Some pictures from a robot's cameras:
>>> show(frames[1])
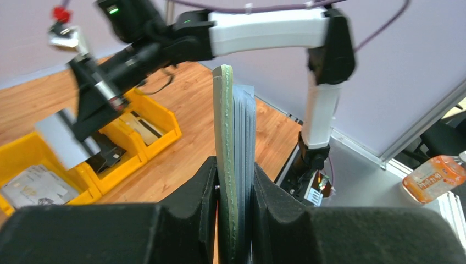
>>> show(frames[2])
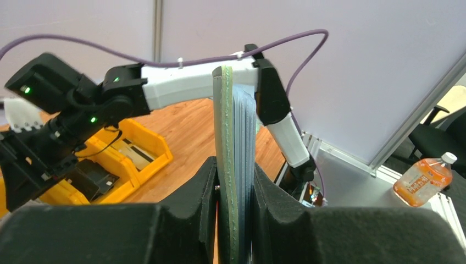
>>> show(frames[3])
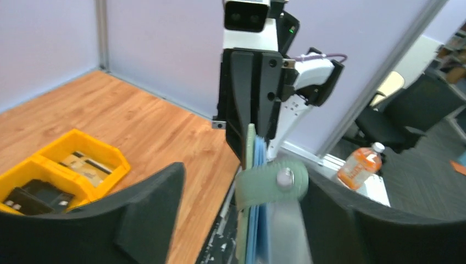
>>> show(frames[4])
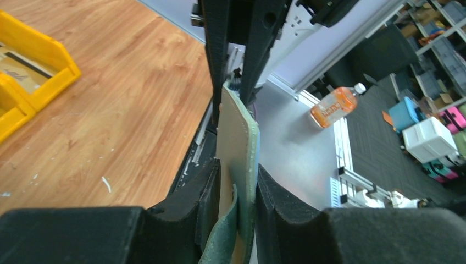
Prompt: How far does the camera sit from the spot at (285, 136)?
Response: Approximately 78.5 centimeters.

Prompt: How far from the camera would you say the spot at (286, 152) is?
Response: Approximately 74.5 centimeters.

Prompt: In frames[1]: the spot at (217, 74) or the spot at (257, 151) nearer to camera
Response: The spot at (217, 74).

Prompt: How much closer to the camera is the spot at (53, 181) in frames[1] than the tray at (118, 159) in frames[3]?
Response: 17.4 centimeters.

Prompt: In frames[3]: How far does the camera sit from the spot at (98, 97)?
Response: Approximately 86.2 centimeters.

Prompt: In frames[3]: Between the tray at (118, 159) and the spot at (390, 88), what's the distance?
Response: Approximately 273.1 centimeters.

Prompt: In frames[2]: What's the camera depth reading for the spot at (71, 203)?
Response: Approximately 46.0 centimeters.

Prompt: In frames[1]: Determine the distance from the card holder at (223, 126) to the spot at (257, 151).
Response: Approximately 62.6 centimeters.

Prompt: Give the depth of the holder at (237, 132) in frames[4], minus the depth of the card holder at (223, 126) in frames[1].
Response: 2.3 centimeters.

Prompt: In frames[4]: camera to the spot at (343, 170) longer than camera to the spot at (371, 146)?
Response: No.

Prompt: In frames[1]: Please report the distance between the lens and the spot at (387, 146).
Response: Approximately 84.0 centimeters.

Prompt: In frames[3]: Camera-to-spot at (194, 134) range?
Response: Approximately 87.5 centimeters.

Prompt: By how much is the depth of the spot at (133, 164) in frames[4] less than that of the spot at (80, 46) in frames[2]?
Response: 26.8 centimeters.

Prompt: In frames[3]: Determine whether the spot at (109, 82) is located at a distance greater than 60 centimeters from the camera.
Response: Yes.

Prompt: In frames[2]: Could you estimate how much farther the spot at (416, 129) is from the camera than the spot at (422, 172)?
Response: Approximately 141.2 centimeters.

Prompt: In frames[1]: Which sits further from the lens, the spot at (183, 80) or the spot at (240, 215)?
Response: The spot at (183, 80).

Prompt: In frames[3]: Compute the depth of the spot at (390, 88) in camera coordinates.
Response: Approximately 247.9 centimeters.

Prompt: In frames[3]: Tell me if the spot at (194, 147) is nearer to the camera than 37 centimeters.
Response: No.

